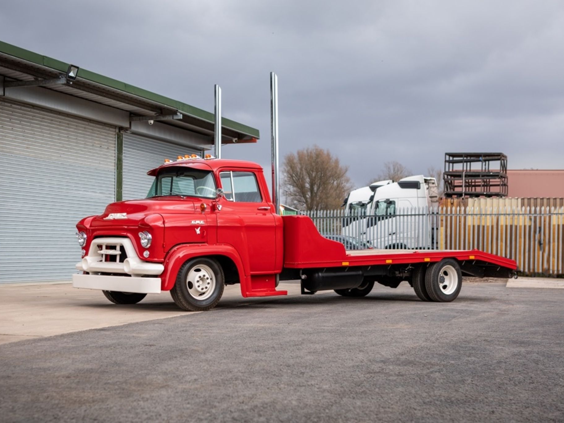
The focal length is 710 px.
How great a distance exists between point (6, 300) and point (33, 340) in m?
5.67

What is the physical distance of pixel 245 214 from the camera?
35.7 ft

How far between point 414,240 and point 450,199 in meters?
5.26

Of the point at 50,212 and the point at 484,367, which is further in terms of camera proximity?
the point at 50,212

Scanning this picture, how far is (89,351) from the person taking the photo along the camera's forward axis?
253 inches

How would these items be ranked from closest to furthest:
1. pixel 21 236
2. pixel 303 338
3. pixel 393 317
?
pixel 303 338, pixel 393 317, pixel 21 236

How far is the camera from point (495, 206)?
75.7ft

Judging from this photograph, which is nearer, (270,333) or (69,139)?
(270,333)

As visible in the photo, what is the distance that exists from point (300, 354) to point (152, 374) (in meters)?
1.48

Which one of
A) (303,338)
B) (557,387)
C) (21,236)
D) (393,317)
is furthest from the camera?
(21,236)

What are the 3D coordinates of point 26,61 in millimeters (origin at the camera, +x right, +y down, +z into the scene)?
(-5383, -3159, 14913)

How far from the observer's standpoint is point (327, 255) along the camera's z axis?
37.4 ft

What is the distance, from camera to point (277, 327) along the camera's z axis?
828 centimetres

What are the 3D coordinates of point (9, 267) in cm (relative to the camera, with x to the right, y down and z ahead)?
(-636, 132, 1655)

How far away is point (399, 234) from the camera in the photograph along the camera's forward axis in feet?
73.4

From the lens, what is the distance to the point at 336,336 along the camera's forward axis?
7.50 m

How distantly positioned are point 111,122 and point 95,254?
10.2m

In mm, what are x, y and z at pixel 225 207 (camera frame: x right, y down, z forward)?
(-848, -63, 10695)

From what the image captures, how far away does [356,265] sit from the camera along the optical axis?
1174 centimetres

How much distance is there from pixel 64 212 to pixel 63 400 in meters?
14.7

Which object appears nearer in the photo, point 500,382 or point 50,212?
point 500,382

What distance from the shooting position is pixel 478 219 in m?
21.7

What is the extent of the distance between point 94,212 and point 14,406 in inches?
621
